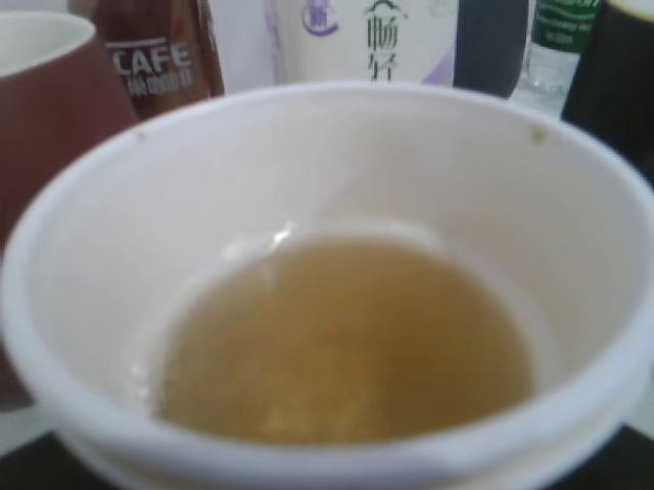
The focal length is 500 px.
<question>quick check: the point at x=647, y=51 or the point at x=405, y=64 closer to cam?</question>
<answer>The point at x=647, y=51</answer>
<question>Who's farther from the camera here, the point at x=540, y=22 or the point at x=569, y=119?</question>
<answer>The point at x=540, y=22</answer>
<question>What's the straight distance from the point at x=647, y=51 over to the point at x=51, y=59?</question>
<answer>~5.0 inches</answer>
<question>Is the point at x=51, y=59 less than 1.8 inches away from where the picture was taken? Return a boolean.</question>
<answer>False</answer>
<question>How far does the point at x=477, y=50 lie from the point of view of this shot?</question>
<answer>~9.2 inches</answer>
